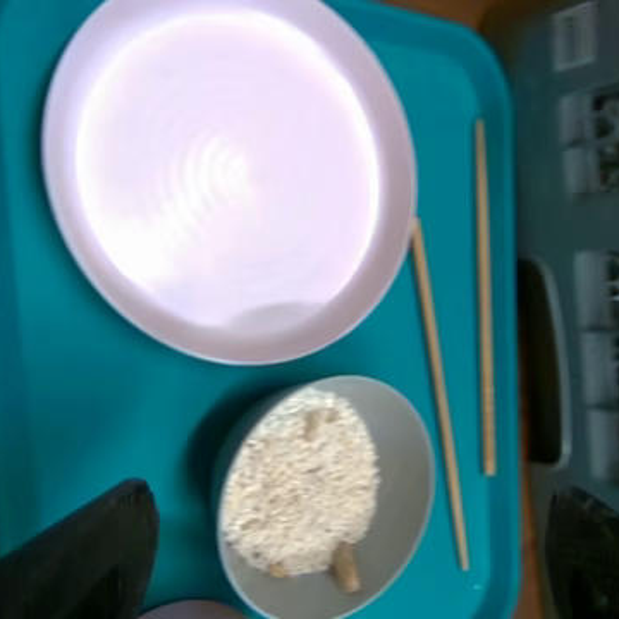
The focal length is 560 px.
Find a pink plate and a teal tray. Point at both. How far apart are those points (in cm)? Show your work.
Pink plate: pixel (227, 147), depth ≈ 27.3 cm
Teal tray: pixel (105, 410), depth ≈ 25.4 cm
Difference in the image plane ≈ 13.6 cm
Depth difference = 27.3 − 25.4 = 1.9 cm
Total distance = √(difference in the image plane² + depth difference²) = √(13.6² + 1.9²) = 13.7 cm
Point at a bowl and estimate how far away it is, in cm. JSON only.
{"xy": [399, 521], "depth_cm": 30.5}
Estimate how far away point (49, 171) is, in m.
0.222
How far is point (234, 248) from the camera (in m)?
0.278
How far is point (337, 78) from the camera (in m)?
0.296
